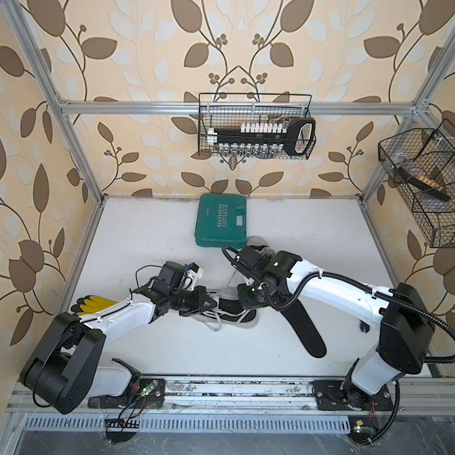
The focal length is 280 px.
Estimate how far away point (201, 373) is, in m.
0.796
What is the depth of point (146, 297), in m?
0.640
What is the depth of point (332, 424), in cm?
71.4
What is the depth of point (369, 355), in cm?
56.8
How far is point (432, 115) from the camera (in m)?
0.888
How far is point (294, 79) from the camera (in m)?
0.873
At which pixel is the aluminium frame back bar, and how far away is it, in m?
(69, 107), 0.929 m
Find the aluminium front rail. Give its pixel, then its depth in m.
(90, 417), 0.724 m
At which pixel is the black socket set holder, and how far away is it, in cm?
(295, 136), 84.9 cm
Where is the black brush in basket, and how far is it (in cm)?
(436, 190), 76.6 cm
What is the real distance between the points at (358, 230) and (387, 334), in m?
0.761
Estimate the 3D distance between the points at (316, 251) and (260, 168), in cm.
39.6
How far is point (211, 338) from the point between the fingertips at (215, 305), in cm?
10.7
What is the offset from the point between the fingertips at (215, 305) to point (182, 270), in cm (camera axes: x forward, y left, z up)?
-12.3, 8.8, 12.5
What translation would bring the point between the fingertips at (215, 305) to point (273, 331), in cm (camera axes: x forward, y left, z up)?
1.4, -17.9, -8.6
